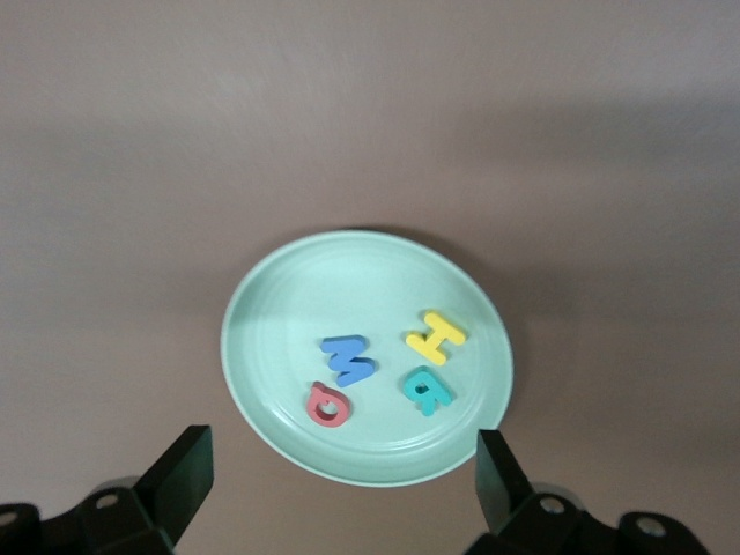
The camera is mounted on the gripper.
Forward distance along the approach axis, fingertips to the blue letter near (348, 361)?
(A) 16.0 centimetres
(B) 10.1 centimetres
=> A
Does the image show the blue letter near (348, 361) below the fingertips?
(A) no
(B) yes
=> A
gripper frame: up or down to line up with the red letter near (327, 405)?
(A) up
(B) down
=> B
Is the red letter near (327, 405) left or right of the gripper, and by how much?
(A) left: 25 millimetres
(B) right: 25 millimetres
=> A
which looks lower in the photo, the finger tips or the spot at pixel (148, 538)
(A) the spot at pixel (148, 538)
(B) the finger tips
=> A
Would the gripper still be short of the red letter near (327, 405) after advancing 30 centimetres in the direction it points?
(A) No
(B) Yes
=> A
